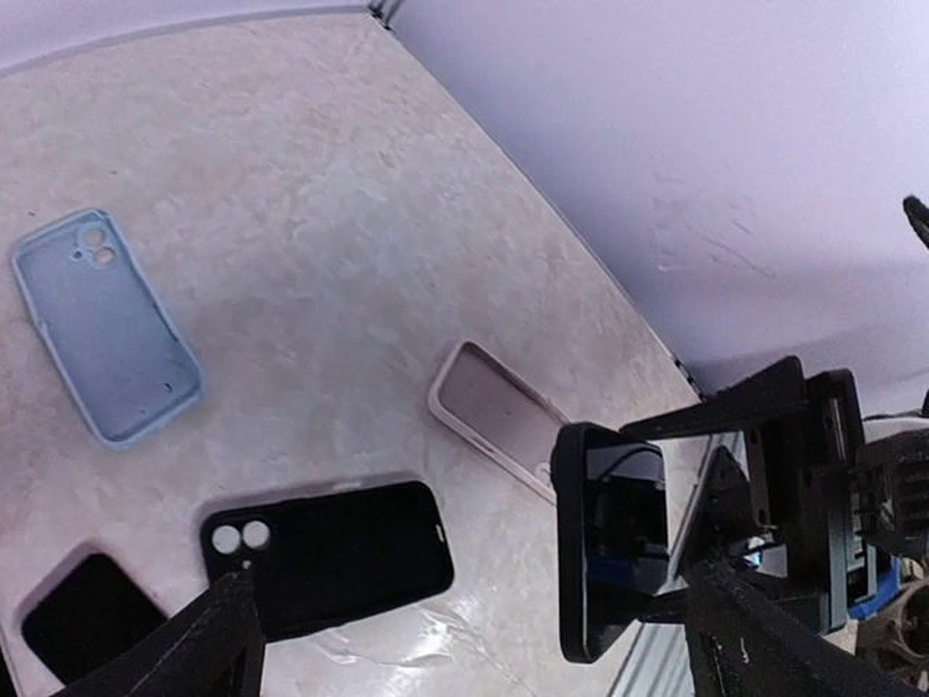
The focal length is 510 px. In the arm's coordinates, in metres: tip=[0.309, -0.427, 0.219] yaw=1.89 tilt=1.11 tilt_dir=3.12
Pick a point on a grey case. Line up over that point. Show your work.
Grey case: pixel (131, 371)
Going straight down, the gripper lands at: (260, 610)
Error right in the picture ≈ -0.097 m
Error up in the picture ≈ 0.120 m
Picture right, in the arm's axes = (cos(yaw), sin(yaw)) = (cos(1.89), sin(1.89)) = (-0.314, 0.949)
Picture up, in the arm's axes = (-sin(yaw), cos(yaw)) = (-0.949, -0.314)
Move = error right × picture right + error up × picture up = -0.097 × (-0.314, 0.949) + 0.120 × (-0.949, -0.314) = (-0.083, -0.130) m
Goal = tip + move = (0.309, -0.427) + (-0.083, -0.130) = (0.226, -0.557) m
Distance to move = √((-0.083)² + (-0.130)²) = 0.154 m
Already lined up (within 0.02 m)? 0.154 ≥ 0.02, so no
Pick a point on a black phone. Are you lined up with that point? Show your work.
Black phone: pixel (334, 559)
Going straight down, the gripper lands at: (260, 610)
Error right in the picture ≈ 0.041 m
Error up in the picture ≈ 0.035 m
Picture right, in the arm's axes = (cos(yaw), sin(yaw)) = (cos(1.89), sin(1.89)) = (-0.314, 0.949)
Picture up, in the arm's axes = (-sin(yaw), cos(yaw)) = (-0.949, -0.314)
Move = error right × picture right + error up × picture up = 0.041 × (-0.314, 0.949) + 0.035 × (-0.949, -0.314) = (-0.046, 0.028) m
Goal = tip + move = (0.309, -0.427) + (-0.046, 0.028) = (0.263, -0.399) m
Distance to move = √((-0.046)² + 0.028²) = 0.054 m
Lined up (within 0.02 m)? 0.054 ≥ 0.02, so no
